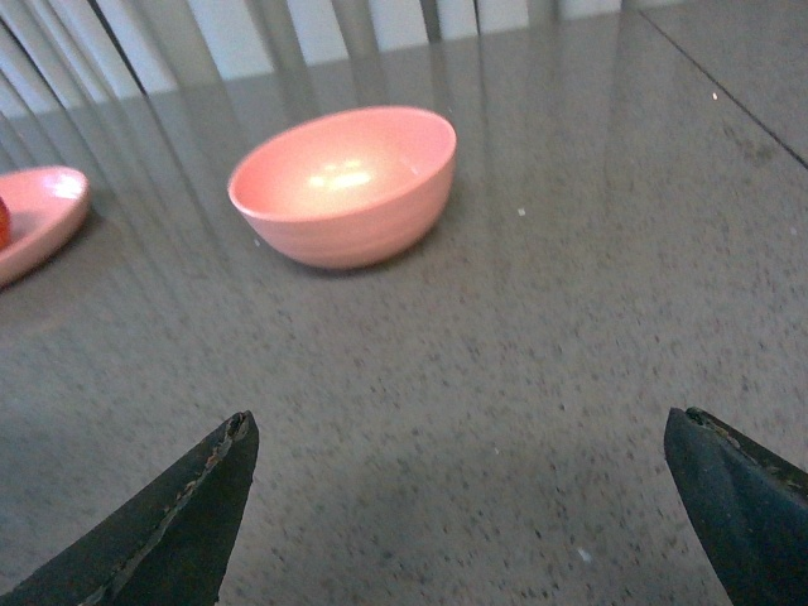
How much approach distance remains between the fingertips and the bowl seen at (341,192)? Roughly 27.3 cm ahead of the tips.
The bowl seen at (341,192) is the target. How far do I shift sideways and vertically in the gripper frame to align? You'd move 5.4 cm to the left and 3.7 cm down.
